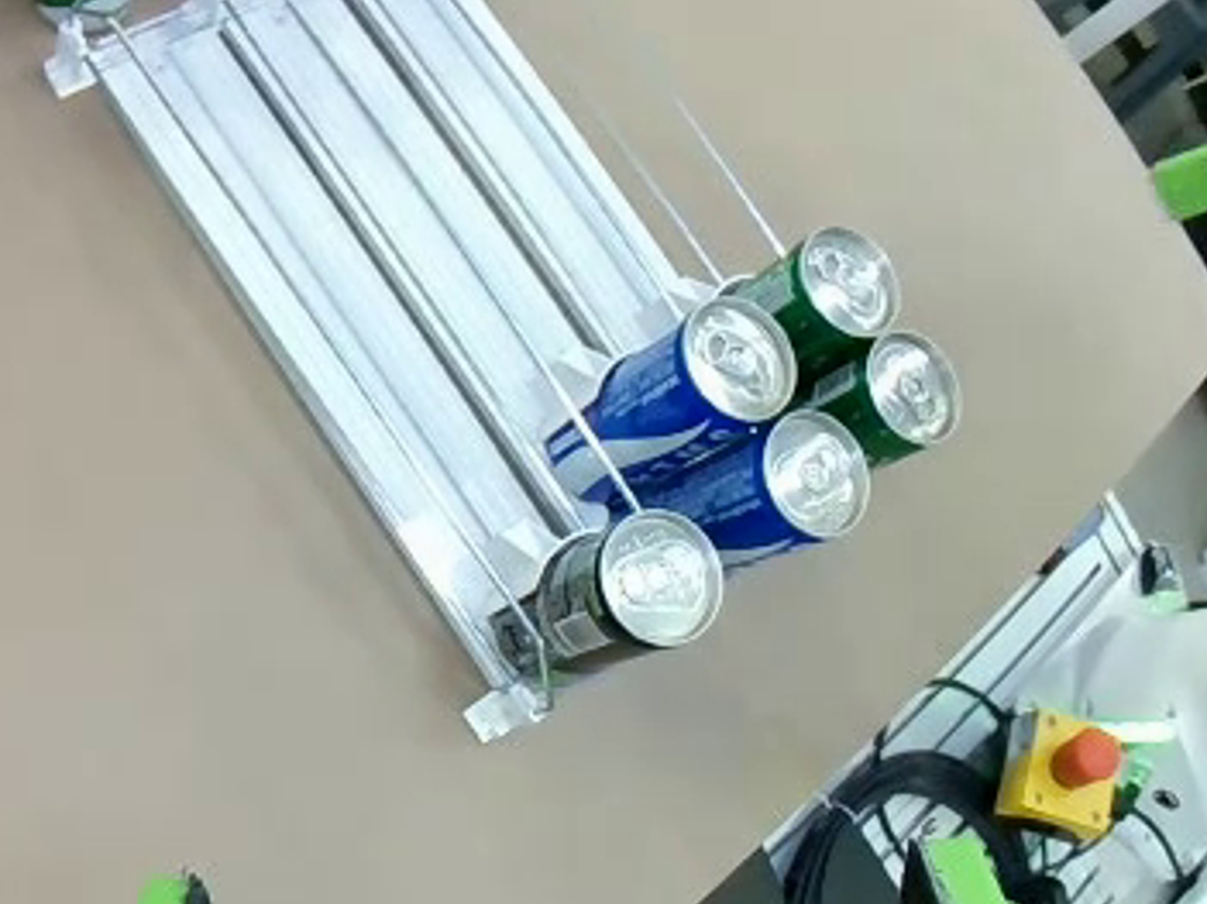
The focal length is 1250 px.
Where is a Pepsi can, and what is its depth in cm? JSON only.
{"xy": [679, 400], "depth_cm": 48.3}
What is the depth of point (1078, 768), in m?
0.755
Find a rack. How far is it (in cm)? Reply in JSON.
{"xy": [424, 238], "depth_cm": 59.5}
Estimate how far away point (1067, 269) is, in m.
0.781
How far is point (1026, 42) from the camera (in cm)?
83.1
